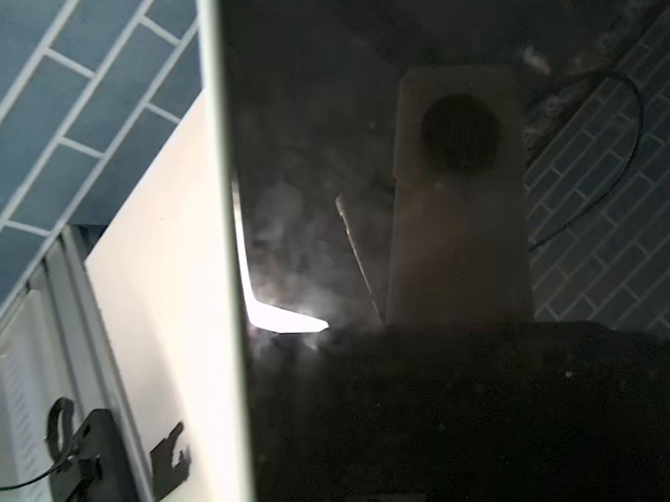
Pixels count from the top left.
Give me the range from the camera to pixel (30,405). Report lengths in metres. 0.503 m
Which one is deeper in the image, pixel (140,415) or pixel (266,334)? pixel (140,415)
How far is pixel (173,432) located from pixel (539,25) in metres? 0.364 m
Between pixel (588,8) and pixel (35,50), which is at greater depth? pixel (35,50)
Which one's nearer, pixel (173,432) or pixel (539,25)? pixel (539,25)
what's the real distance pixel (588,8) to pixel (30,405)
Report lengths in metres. 0.553 m
